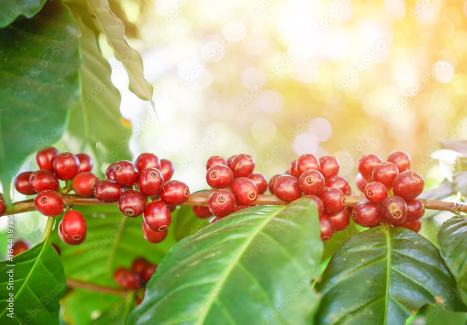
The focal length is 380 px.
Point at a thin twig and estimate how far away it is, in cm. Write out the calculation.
Pixel: (95, 287)
Endpoints: (66, 282), (127, 293)
Size in the image = sqrt((127 - 66)^2 + (293 - 282)^2) = 62 px
Physical size ≈ 3.4 cm
Distance = focal length * physical size / size in the image = 380 * 3.4 / 62 = 20.8 cm
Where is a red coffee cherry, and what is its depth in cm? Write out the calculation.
Pixel: (408, 185)
Endpoints: (392, 190), (424, 179)
Size in the image = sqrt((424 - 392)^2 + (190 - 179)^2) = 34 px
Physical size ≈ 1.5 cm
Distance = focal length * physical size / size in the image = 380 * 1.5 / 34 = 16.8 cm
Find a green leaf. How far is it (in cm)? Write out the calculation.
Pixel: (99, 106)
Endpoints: (78, 17), (109, 161)
Size in the image = sqrt((109 - 78)^2 + (161 - 17)^2) = 147 px
Physical size ≈ 9.3 cm
Distance = focal length * physical size / size in the image = 380 * 9.3 / 147 = 24.0 cm
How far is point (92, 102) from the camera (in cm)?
24.0
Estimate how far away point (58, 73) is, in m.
0.158
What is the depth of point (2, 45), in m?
0.164
